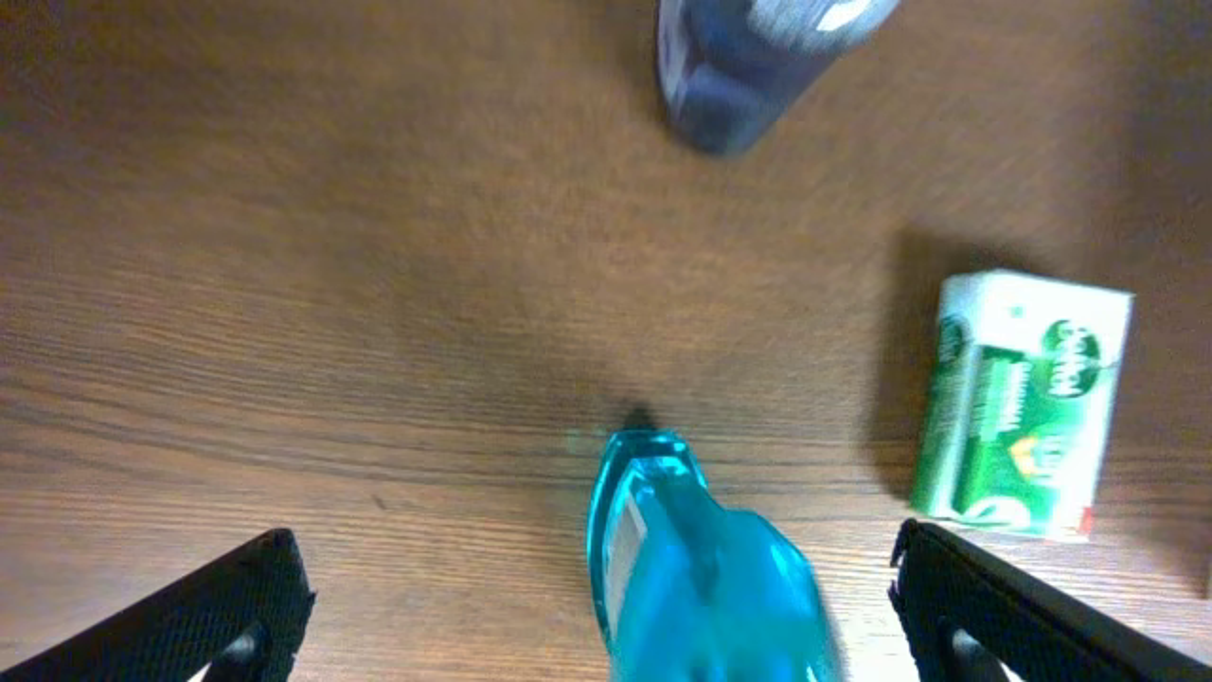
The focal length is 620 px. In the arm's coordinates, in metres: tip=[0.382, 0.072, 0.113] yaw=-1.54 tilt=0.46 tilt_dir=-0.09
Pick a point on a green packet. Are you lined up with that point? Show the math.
Green packet: at (1033, 330)
Where the gripper would land: (583, 435)
Error right in the picture: about 0.150 m
Error up in the picture: about 0.039 m
Picture right, in the arm's axes = (cos(yaw), sin(yaw)) = (cos(-1.54), sin(-1.54)) = (0.031, -1.000)
Picture up, in the arm's axes = (-sin(yaw), cos(yaw)) = (1.000, 0.031)
Move = error right * picture right + error up * picture up = 0.150 * (0.031, -1.000) + 0.039 * (1.000, 0.031) = (0.044, -0.149) m
New position = tip + move = (0.382, 0.072) + (0.044, -0.149) = (0.426, -0.077) m
Length of the move = sqrt(0.044^2 + (-0.149)^2) = 0.155 m
Lined up (within 0.02 m)? 0.155 >= 0.02, so no
